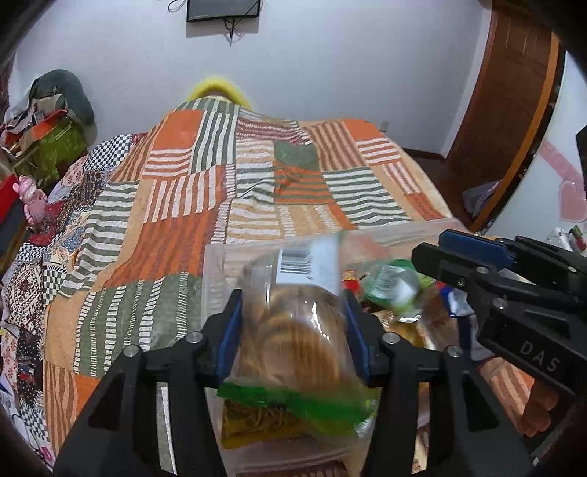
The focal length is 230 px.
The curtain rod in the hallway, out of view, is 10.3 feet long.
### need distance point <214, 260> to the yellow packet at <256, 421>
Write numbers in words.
Eleven centimetres.

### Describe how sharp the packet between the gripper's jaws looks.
The packet between the jaws looks blurry.

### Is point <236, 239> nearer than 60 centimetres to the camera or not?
Yes.

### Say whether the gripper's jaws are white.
No, the gripper's jaws are black.

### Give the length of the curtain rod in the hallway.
The curtain rod in the hallway is 10.3 feet long.

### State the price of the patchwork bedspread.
Can't tell from the photo.

